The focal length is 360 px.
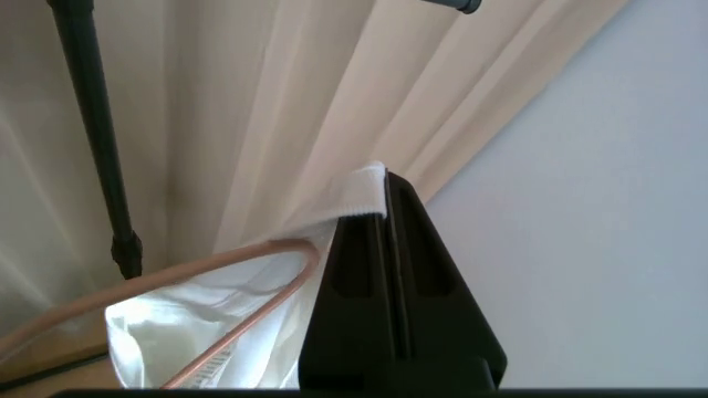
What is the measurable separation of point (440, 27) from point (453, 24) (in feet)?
0.081

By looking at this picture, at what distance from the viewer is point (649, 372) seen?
86.2 centimetres

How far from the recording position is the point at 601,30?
2.789 ft

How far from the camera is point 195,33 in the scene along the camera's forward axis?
0.480 metres

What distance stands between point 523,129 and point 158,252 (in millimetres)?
1097

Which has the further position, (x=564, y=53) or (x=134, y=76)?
(x=564, y=53)

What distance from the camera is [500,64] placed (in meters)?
0.824

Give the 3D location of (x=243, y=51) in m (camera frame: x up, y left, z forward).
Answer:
(0.208, 0.155, 0.505)

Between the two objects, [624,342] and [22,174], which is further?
[624,342]

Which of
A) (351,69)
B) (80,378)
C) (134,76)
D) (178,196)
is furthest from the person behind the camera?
(80,378)

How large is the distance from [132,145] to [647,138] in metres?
1.057

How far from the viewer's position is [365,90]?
26.48 inches

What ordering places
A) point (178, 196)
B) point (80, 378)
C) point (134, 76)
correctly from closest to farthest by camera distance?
1. point (134, 76)
2. point (178, 196)
3. point (80, 378)

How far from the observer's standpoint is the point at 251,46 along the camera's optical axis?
0.500 metres

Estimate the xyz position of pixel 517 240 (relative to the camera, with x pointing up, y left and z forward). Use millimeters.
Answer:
(-131, -506, 1109)

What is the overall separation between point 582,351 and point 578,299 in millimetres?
147

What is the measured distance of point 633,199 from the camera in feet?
2.766

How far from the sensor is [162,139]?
666 mm

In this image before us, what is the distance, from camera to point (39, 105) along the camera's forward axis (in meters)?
0.471

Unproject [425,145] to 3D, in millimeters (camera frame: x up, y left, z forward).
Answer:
(148, -202, 1009)

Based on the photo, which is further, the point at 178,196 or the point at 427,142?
the point at 427,142

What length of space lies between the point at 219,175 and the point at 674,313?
104.8 cm

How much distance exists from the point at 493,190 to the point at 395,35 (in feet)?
2.380
